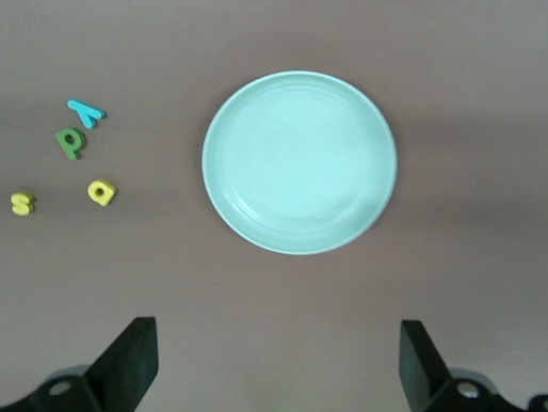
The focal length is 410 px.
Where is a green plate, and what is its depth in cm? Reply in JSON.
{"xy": [299, 162], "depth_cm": 44.8}
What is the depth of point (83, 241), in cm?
48.5
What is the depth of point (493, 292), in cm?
50.5
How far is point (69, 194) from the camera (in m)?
0.47
